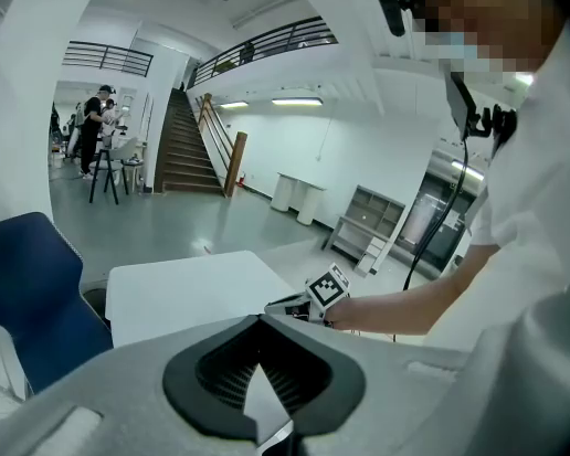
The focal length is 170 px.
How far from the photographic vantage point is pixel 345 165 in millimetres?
3050

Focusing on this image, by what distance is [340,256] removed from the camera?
3075 millimetres

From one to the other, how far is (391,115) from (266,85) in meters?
2.55

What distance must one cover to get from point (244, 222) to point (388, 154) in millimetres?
2682

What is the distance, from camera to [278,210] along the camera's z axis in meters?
3.54

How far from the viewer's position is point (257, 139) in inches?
163.03

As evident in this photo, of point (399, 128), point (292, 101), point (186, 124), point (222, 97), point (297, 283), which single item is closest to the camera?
point (297, 283)

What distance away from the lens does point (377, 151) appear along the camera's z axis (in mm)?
2704

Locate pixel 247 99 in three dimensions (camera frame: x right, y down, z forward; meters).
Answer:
(-0.935, -3.637, 3.983)

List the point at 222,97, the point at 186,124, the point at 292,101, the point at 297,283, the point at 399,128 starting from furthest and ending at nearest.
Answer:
the point at 222,97 > the point at 186,124 > the point at 292,101 > the point at 399,128 > the point at 297,283

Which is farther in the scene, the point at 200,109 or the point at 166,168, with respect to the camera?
the point at 200,109

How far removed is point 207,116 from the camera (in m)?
3.66

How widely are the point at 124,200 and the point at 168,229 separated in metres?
0.93

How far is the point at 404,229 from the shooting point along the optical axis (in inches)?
173.78

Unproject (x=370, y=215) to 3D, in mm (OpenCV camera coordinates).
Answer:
(1476, -214, 2772)

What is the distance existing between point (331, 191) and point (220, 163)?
2.49 meters

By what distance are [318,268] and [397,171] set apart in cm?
211.4

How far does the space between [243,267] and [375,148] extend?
10.311ft

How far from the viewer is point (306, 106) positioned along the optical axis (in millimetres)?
3303

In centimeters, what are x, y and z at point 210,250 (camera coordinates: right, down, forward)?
(-67.9, 20.2, 141.8)

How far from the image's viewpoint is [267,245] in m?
1.89

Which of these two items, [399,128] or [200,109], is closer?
[399,128]

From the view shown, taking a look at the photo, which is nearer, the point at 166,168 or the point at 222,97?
the point at 166,168
